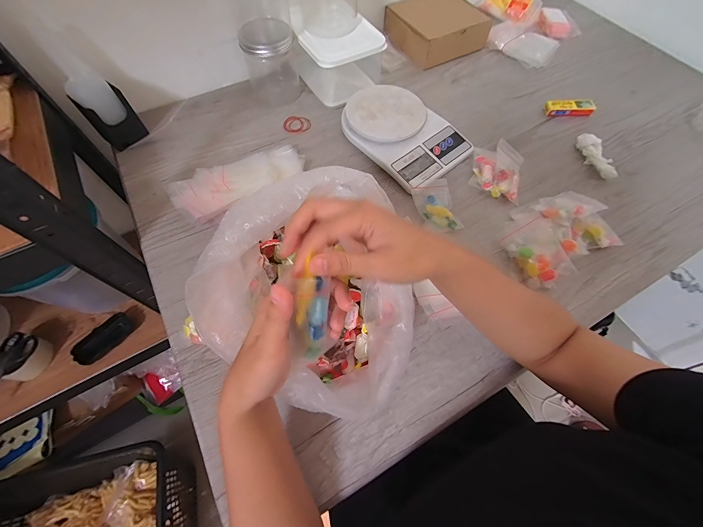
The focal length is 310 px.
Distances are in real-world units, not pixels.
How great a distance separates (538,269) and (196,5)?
666 mm

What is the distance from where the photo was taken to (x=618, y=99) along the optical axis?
0.590 metres

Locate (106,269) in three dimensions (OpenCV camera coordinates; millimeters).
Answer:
(-333, 8, 420)

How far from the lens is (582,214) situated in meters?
0.435

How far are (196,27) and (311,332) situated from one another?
0.594 metres

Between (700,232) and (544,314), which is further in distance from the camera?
(700,232)

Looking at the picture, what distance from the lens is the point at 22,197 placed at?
0.303m

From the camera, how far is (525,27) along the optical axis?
0.696 metres

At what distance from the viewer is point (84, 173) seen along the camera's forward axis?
62.5cm

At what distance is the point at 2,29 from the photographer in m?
0.411

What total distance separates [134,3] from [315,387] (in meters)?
0.624

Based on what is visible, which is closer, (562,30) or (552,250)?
(552,250)

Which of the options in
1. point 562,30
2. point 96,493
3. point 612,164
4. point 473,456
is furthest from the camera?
point 96,493

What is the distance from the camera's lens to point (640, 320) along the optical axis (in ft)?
3.367

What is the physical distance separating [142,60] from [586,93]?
820mm

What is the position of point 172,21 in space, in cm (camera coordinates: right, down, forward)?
(-29.6, -40.0, 51.0)

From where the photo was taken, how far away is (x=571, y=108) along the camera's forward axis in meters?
0.558

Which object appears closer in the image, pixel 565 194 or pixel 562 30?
pixel 565 194

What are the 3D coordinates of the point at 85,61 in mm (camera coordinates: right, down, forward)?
(-411, -313, 478)

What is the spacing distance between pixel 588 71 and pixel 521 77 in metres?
0.133

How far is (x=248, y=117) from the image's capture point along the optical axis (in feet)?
1.878

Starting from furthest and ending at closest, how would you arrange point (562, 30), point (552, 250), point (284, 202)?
point (562, 30)
point (552, 250)
point (284, 202)

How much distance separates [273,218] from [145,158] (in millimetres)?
387
